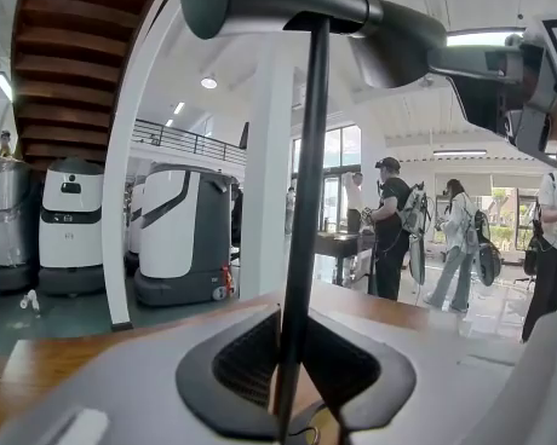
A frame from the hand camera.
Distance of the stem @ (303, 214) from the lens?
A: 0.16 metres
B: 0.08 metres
B: 0.08 metres
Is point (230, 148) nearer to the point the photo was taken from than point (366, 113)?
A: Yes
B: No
B: No
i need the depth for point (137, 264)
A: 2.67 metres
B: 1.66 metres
B: 1.66 metres
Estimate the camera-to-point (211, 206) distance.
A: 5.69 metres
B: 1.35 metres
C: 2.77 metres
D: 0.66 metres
B: 1.35 metres
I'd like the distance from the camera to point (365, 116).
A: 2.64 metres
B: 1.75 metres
A: 2.64 metres
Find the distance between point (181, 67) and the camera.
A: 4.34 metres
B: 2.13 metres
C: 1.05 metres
A: 4.34 metres
